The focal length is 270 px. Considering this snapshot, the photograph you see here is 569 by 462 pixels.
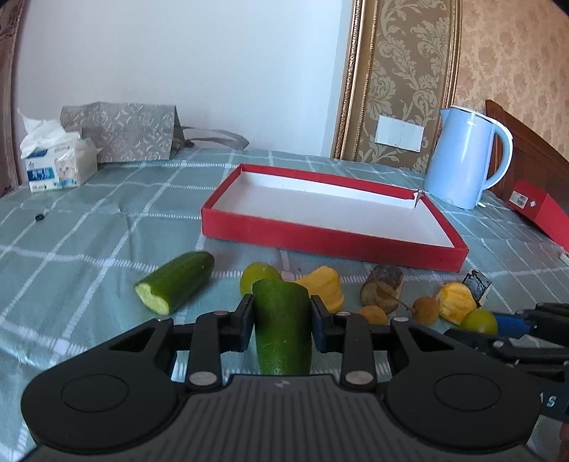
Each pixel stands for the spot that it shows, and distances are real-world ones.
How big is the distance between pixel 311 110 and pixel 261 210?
55.9 centimetres

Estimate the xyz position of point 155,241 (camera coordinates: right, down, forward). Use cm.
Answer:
(-13.6, 0.5, 26.5)

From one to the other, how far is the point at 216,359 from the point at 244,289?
12.7 centimetres

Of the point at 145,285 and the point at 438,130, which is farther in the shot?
the point at 438,130

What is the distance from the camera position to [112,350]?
68mm

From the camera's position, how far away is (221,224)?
0.27 m

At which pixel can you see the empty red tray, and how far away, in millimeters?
[330,236], 263 millimeters

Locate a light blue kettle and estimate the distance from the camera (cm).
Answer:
(466, 163), 48.2 cm

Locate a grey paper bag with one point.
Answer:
[124,131]

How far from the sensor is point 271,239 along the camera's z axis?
0.896 feet

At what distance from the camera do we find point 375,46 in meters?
0.59

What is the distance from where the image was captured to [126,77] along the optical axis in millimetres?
622

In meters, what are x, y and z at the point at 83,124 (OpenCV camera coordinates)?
(-0.414, -0.233, 0.403)

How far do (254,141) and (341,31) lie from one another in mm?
454

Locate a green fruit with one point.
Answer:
[258,277]

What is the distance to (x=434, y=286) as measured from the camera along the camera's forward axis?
0.840 feet

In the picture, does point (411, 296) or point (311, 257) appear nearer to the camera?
point (411, 296)

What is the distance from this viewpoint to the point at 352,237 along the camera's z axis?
261 millimetres

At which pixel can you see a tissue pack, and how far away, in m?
(58, 167), 0.329 m

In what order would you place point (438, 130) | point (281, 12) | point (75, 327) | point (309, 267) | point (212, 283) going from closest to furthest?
point (75, 327) < point (212, 283) < point (309, 267) < point (281, 12) < point (438, 130)

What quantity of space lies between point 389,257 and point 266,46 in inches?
28.18

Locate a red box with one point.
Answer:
(544,213)

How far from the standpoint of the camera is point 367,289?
0.21 m
